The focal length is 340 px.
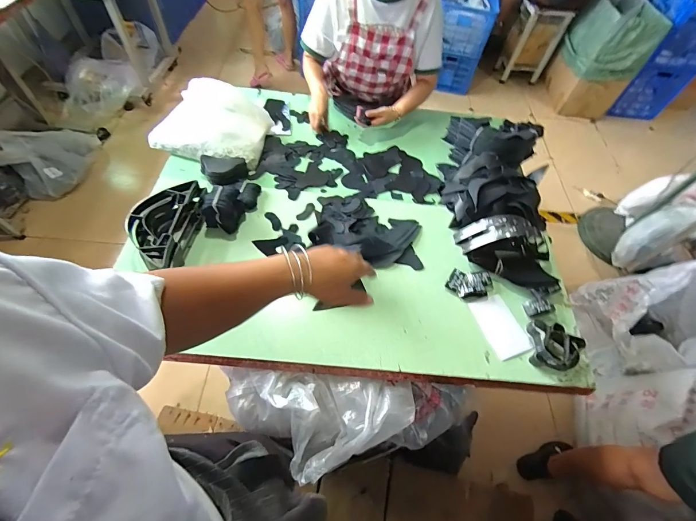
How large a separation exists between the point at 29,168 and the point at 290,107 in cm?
131.8

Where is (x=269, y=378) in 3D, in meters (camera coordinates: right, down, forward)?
(-0.180, 0.269, 0.765)

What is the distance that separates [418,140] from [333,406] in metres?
0.945

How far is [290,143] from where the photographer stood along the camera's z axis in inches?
45.46

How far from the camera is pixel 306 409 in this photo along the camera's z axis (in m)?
0.708

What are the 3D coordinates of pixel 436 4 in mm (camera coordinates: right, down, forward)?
(295, -853, 1114)

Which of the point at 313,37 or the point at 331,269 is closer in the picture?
the point at 331,269

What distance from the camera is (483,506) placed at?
1155 mm

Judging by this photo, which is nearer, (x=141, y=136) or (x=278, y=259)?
(x=278, y=259)

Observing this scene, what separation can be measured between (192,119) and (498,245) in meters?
1.001

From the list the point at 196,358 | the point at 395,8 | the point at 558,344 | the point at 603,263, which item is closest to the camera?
the point at 196,358

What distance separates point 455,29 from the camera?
7.696ft

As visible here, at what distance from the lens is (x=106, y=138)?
6.269 feet

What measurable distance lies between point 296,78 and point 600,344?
2.420 meters

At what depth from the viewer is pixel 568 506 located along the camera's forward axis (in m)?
1.264

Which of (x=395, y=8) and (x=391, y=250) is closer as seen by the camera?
(x=391, y=250)

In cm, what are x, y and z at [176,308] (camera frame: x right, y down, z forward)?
(-19.0, 5.3, 37.0)

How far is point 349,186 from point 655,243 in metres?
1.598

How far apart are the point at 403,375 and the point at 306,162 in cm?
73.2

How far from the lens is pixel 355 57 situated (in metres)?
1.161

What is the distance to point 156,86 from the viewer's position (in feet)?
6.861

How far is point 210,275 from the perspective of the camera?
38.9 centimetres

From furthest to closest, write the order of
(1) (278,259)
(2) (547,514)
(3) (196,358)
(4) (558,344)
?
1. (2) (547,514)
2. (4) (558,344)
3. (3) (196,358)
4. (1) (278,259)
